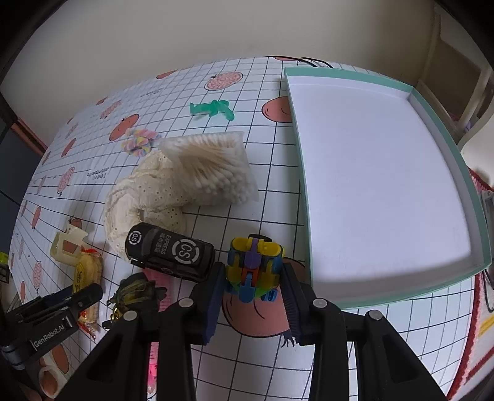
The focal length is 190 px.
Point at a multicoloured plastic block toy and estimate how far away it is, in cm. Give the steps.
Position in the image: (254, 258)
Endpoints: (227, 264), (279, 273)
Span in the image = sqrt((279 - 227)**2 + (273 - 264)**2) = 53 px
True span ~ 3.2 cm
Distance from the camera = focal length * true span / span in the image = 190 * 3.2 / 53 = 11.5 cm
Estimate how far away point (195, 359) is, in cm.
11.9
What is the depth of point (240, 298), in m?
0.110
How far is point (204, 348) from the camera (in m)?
0.123
